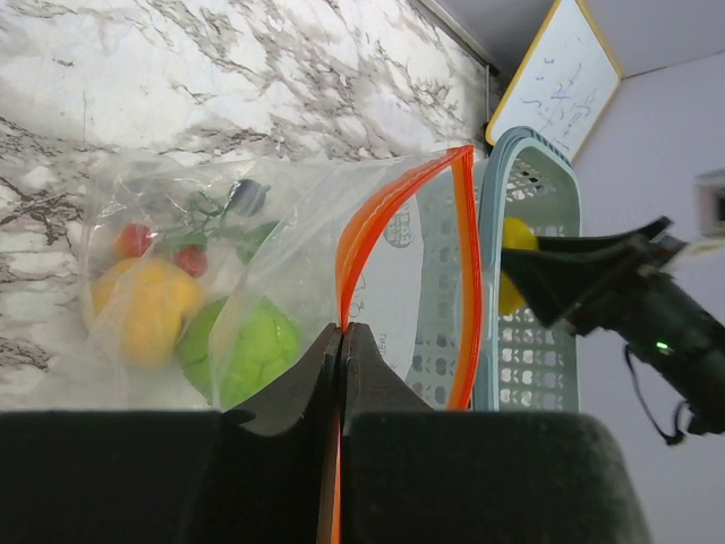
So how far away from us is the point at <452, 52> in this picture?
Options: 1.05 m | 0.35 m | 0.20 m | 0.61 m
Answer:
0.61 m
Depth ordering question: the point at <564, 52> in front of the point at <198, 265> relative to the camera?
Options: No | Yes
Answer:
No
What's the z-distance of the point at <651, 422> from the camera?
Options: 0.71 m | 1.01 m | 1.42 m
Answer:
0.71 m
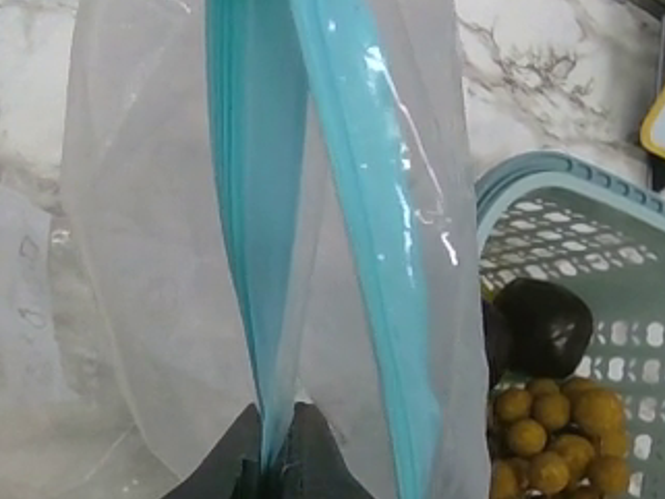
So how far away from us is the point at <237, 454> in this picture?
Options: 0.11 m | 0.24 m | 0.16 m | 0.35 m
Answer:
0.11 m
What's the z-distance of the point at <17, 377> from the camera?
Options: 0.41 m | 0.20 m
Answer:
0.41 m
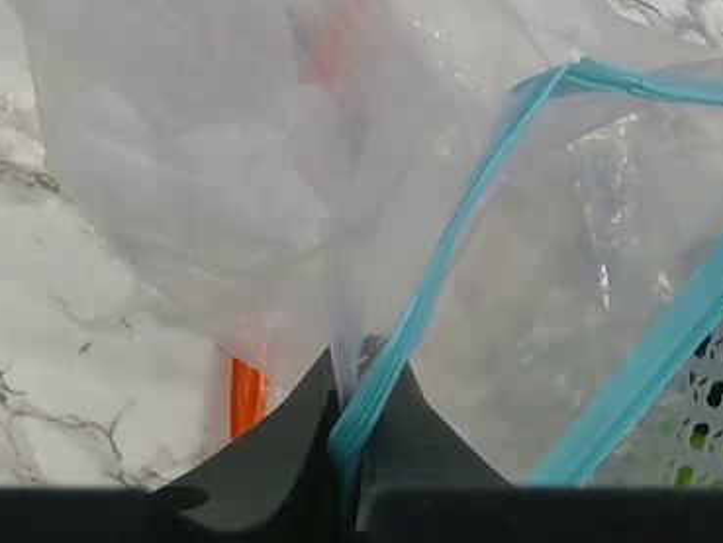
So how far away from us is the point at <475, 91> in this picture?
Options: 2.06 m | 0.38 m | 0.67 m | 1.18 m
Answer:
0.38 m
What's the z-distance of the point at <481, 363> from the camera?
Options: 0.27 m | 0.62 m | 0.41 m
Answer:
0.41 m
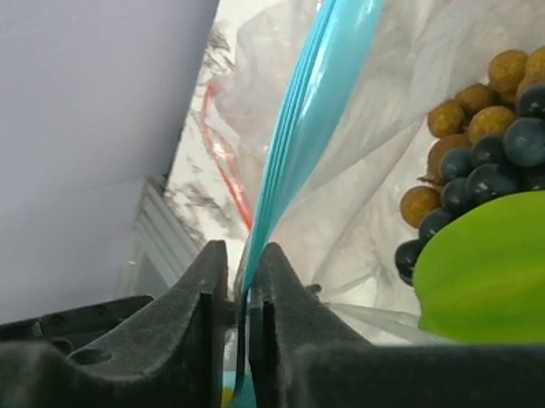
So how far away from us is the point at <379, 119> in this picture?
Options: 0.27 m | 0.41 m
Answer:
0.41 m
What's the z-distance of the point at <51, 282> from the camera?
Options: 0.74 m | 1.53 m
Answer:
0.74 m
